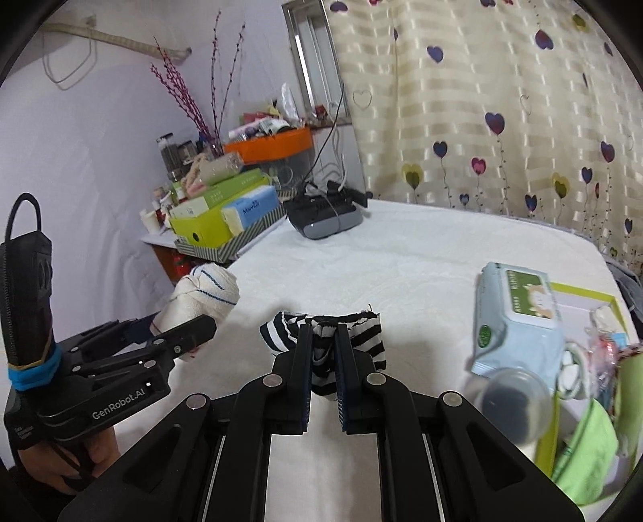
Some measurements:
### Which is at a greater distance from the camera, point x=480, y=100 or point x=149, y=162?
point x=149, y=162

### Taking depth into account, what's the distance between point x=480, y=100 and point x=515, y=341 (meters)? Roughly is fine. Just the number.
0.63

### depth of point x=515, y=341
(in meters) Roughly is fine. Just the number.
0.16

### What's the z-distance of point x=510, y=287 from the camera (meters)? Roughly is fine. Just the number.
0.20

